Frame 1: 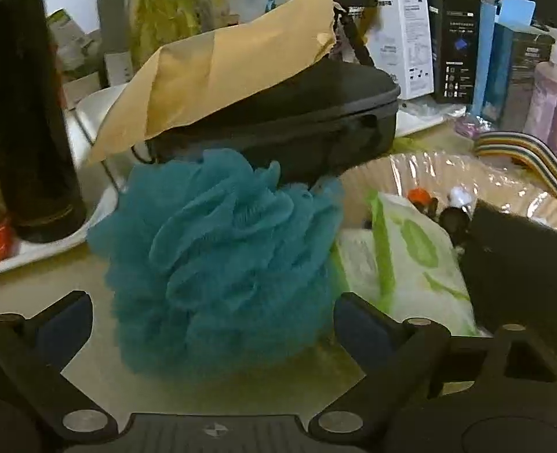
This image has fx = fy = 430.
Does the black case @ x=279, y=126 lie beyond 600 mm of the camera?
no
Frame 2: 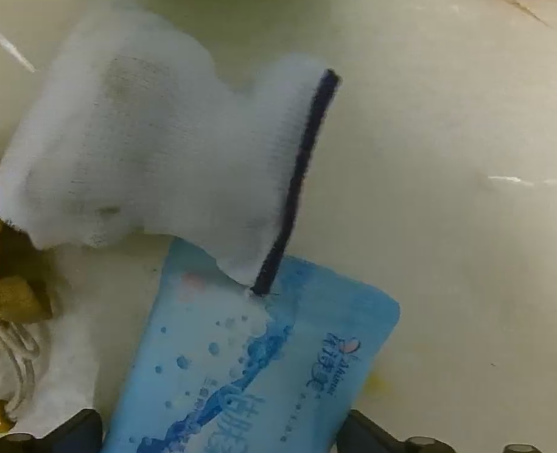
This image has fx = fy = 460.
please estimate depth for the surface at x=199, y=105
102 mm
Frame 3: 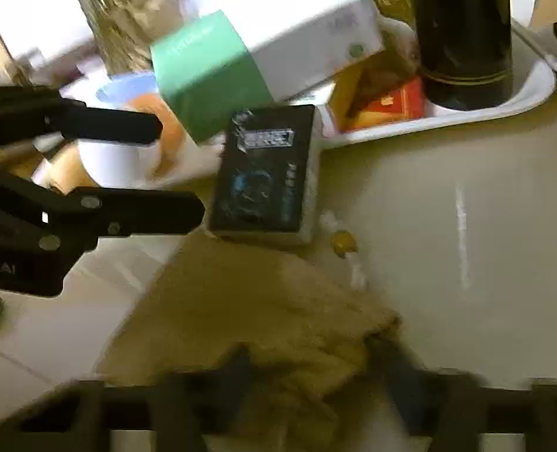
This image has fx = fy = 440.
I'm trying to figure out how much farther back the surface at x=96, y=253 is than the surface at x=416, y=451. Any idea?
133 mm
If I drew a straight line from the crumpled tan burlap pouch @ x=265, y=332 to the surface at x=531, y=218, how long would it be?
130 mm
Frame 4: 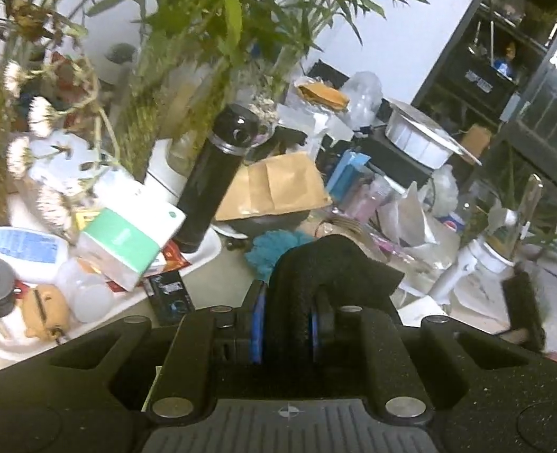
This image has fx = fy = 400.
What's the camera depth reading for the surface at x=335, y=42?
1484 mm
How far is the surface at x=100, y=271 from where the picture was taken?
436 mm
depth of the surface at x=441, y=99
1438 mm
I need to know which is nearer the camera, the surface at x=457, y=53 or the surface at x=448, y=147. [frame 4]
the surface at x=448, y=147
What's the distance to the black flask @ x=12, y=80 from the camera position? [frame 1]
220 mm
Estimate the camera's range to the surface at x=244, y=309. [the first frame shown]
173 mm
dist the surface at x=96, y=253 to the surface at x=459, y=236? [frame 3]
210 mm
